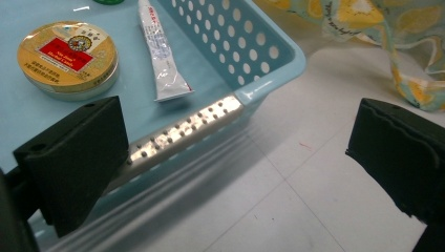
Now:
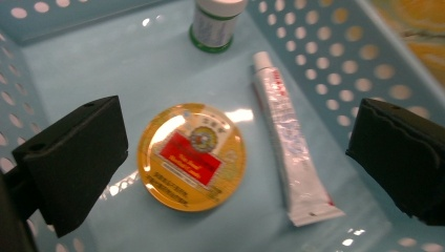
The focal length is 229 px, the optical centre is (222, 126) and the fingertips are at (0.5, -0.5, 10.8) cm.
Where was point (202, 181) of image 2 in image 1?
[74, 68]
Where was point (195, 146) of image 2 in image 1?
[72, 47]
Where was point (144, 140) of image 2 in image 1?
[26, 41]
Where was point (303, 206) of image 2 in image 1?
[167, 94]
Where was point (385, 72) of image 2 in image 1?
out of view
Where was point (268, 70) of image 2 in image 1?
[145, 7]
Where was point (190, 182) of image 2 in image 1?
[63, 68]
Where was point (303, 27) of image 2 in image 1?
out of view
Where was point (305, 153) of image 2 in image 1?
[169, 57]
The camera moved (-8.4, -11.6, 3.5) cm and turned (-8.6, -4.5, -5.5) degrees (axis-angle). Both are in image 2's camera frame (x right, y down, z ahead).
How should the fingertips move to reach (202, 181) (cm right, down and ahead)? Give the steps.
Match in image 1: (74, 68)
Lens distortion: small
Without the rotation = (74, 68) rotated by (8.6, 4.5, 5.5) degrees = (99, 20)
Disparity in y = 20 - 181 = -161 px
Pixels from centre = 20 - 126 = -106 px
Depth = (focal length * move down - pixels from centre * move ahead) / disparity = (229 * (-11.6) - (-106) * 3.5) / (-161) = (-2656.4 - (-371)) / (-161) = -2285.4 / (-161) = 14.2 cm
Right of the camera = (x - centre x) * depth / focal length = (202 - 222) * 14.2 / 229 = -1.2 cm
Down from the camera = (y - centre y) * depth / focal length = (181 - 126) * 14.2 / 229 = 3.4 cm
Offset = (right, down, depth) - fingertips = (-1.2, 3.4, 14.2) - (0.5, -0.5, 10.8) = (-1.7, 3.9, 3.4) cm
Between the fingers? no
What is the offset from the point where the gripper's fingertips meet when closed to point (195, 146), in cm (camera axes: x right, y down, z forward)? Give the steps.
Match in image 1: (72, 47)
Lens distortion: small
Without the rotation = (72, 47) rotated by (8.6, 4.5, 5.5) degrees = (97, -3)
Disparity in y = -3 - 146 = -149 px
Pixels from centre = -3 - 126 = -129 px
Depth = (focal length * move down - pixels from centre * move ahead) / disparity = (229 * (-11.6) - (-129) * 3.5) / (-149) = (-2656.4 - (-451.5)) / (-149) = -2204.9 / (-149) = 14.8 cm
Right of the camera = (x - centre x) * depth / focal length = (195 - 222) * 14.8 / 229 = -1.7 cm
Down from the camera = (y - centre y) * depth / focal length = (146 - 126) * 14.8 / 229 = 1.3 cm
Offset = (right, down, depth) - fingertips = (-1.7, 1.3, 14.8) - (0.5, -0.5, 10.8) = (-2.2, 1.8, 4.0) cm
Between the fingers? no
